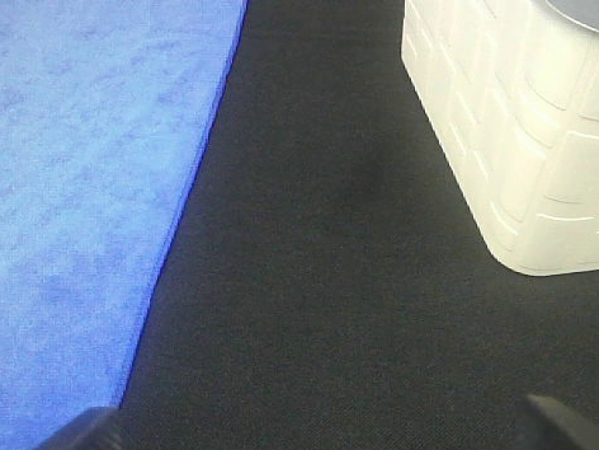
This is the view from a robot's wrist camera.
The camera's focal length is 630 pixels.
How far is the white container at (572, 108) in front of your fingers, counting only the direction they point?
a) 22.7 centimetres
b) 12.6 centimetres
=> a) 22.7 centimetres
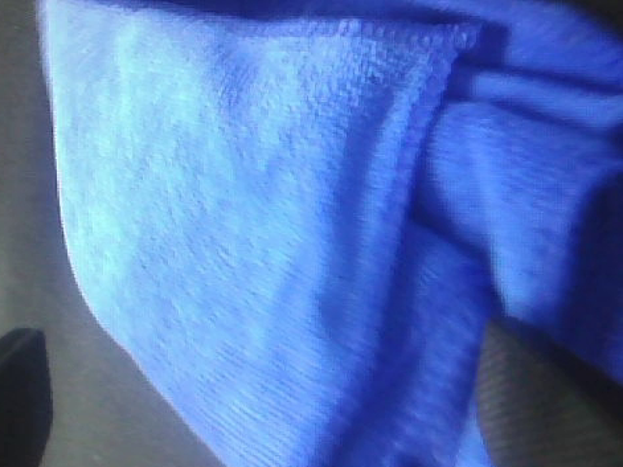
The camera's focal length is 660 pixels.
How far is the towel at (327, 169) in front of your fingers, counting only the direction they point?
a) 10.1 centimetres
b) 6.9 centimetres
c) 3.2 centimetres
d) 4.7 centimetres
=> c) 3.2 centimetres
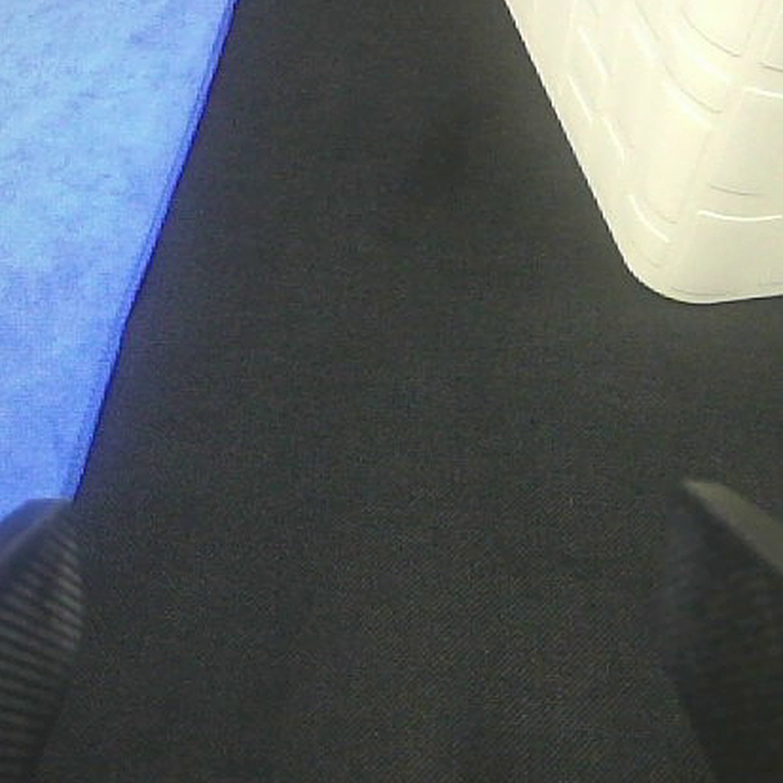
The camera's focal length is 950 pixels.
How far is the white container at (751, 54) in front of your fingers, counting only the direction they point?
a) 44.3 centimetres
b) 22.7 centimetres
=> b) 22.7 centimetres
